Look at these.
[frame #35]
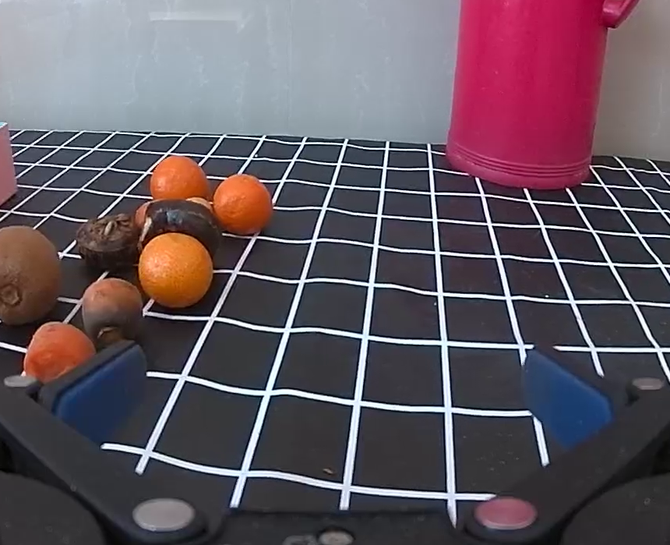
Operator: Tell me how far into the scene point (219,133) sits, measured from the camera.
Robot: 55.2 cm
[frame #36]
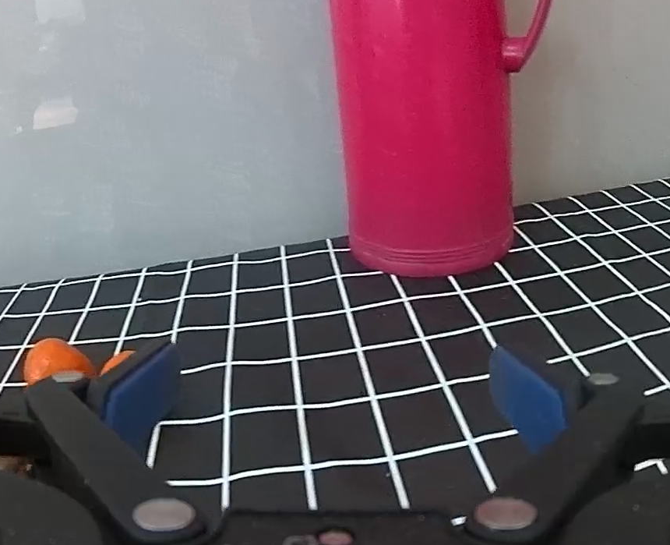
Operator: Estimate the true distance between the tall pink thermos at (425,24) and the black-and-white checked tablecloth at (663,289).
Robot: 24.5 cm
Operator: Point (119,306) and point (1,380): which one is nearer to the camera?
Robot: Point (1,380)
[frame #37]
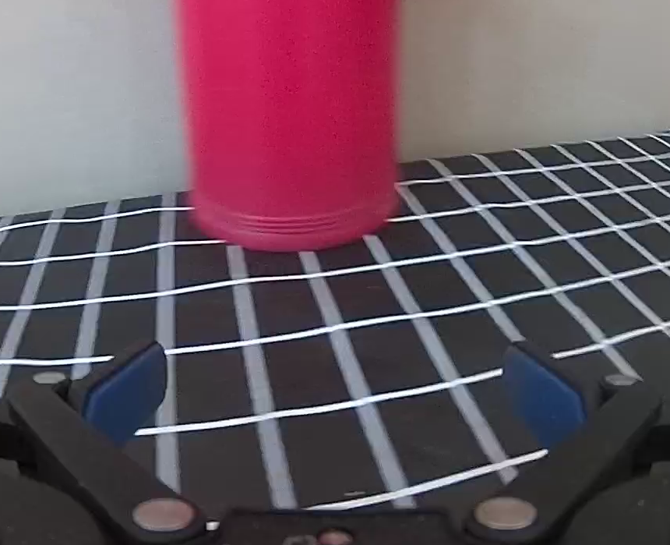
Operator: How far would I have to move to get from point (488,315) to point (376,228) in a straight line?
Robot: 9.7 cm
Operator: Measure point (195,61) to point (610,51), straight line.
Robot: 36.9 cm
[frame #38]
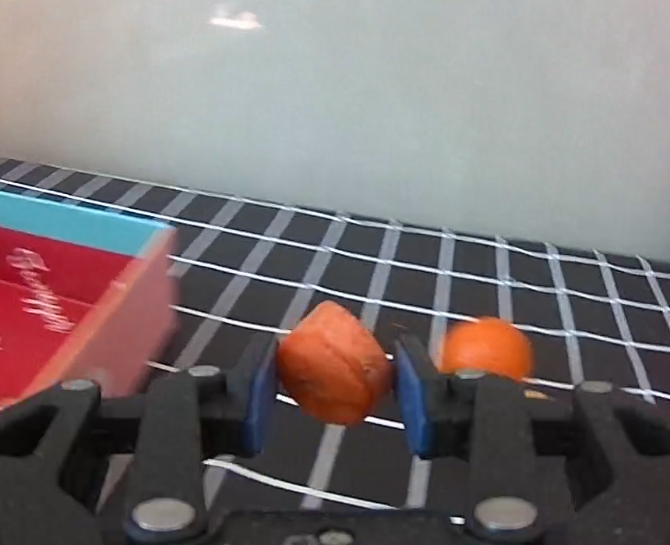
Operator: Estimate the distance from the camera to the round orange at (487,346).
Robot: 24.7 cm
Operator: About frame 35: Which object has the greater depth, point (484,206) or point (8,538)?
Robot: Point (484,206)
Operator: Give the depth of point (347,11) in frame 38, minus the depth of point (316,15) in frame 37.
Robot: 12.7 cm
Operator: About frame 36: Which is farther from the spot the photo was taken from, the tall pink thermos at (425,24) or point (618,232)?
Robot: Point (618,232)
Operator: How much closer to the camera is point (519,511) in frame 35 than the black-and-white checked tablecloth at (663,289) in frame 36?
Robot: 29.9 cm
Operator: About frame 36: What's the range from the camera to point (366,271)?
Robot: 43.9 cm
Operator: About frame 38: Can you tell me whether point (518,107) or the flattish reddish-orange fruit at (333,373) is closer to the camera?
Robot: The flattish reddish-orange fruit at (333,373)
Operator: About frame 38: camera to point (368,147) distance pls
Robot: 44.6 cm
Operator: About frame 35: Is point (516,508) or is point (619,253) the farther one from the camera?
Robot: Point (619,253)
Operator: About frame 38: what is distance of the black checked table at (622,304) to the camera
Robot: 35.3 cm
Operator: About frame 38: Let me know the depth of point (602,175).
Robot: 41.8 cm
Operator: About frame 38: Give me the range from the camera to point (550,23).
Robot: 37.4 cm
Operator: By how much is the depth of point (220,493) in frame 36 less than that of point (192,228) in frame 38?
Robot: 13.8 cm
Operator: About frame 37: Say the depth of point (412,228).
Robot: 34.5 cm
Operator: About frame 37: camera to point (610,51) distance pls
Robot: 45.2 cm
